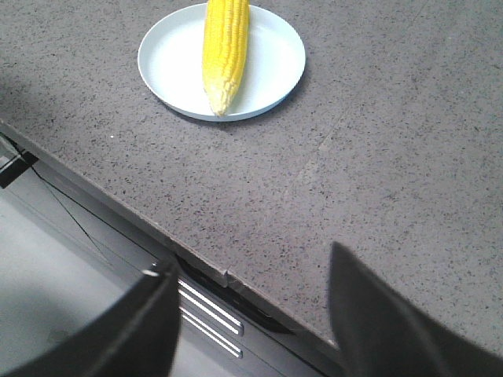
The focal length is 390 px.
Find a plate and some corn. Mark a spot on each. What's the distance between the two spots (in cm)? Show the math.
Plate: pixel (170, 53), depth ≈ 45.1 cm
Corn: pixel (228, 16), depth ≈ 41.3 cm
Gap in the image plane ≈ 7.4 cm
Depth gap = 45.1 - 41.3 = 3.8 cm
Straight-line distance = √(gap in the image plane² + depth gap²) = √(7.4² + 3.8²) = 8.3 cm
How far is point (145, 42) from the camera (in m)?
0.437
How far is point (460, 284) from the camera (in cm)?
31.8
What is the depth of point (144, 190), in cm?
35.7
